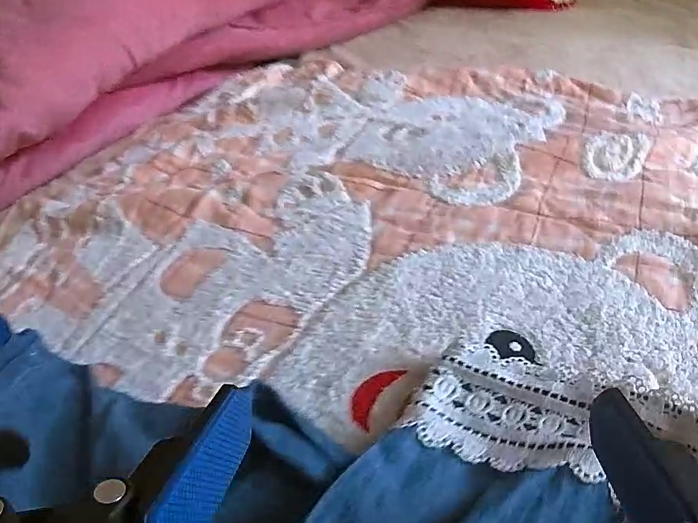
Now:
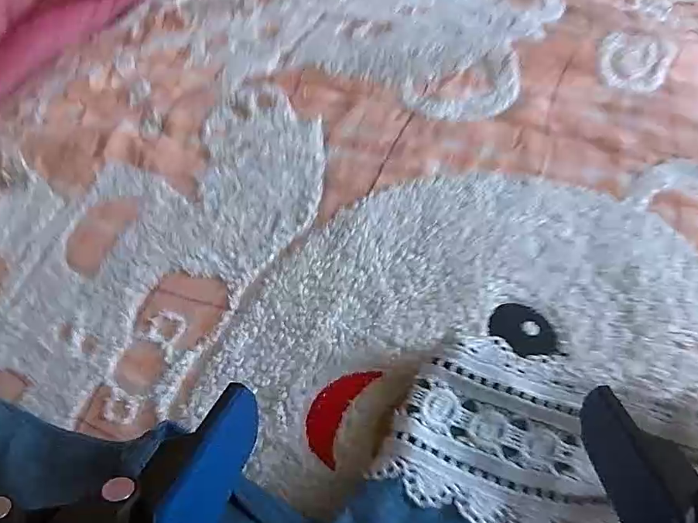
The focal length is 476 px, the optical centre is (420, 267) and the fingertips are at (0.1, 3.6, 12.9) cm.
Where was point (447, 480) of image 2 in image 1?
[448, 432]
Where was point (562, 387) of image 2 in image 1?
[531, 376]
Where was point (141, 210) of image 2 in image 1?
[227, 257]
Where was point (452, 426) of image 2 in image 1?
[453, 400]
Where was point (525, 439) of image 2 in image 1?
[504, 409]
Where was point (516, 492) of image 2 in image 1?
[496, 443]
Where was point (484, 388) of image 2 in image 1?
[477, 375]
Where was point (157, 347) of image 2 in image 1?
[239, 351]
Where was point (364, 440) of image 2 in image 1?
[390, 412]
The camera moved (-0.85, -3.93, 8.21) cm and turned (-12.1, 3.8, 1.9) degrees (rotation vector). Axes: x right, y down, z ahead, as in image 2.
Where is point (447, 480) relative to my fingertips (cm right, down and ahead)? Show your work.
In image 1: (448, 432)
Lens distortion: significant, but it mostly cancels in the depth
With the camera's turn undone = (448, 432) rotated by (12.1, -3.8, -1.9) degrees = (419, 325)
Shift in y = 325 - 480 = -155 px
Pixels from centre = 325 - 267 = 58 px
Depth = (focal length · move down - pixels from centre · move ahead) / shift = (476 · (-3.93) - 58 · 8.21) / (-155) = (-1870.68 - 476.18) / (-155) = -2346.86 / (-155) = 15.1 cm
Right of the camera ≈ 0.9 cm
Down from the camera ≈ 7.3 cm
Offset = (right, down, depth) - fingertips = (0.9, 7.3, 15.1) - (0.1, 3.6, 12.9) = (0.8, 3.7, 2.2) cm
Is that point where the fingertips would close? no
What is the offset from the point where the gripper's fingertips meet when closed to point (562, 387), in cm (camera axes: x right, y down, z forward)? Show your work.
In image 1: (531, 376)
Lens distortion: small
With the camera's turn undone = (531, 376) rotated by (12.1, -3.8, -1.9) degrees = (498, 270)
Shift in y = 270 - 387 = -117 px
Pixels from centre = 270 - 267 = 3 px
Depth = (focal length · move down - pixels from centre · move ahead) / shift = (476 · (-3.93) - 3 · 8.21) / (-117) = (-1870.68 - 24.63) / (-117) = -1895.31 / (-117) = 16.2 cm
Right of the camera ≈ 5.1 cm
Down from the camera ≈ 4.3 cm
Offset = (right, down, depth) - fingertips = (5.1, 4.3, 16.2) - (0.1, 3.6, 12.9) = (5.0, 0.7, 3.3) cm
Is that point where the fingertips would close? no
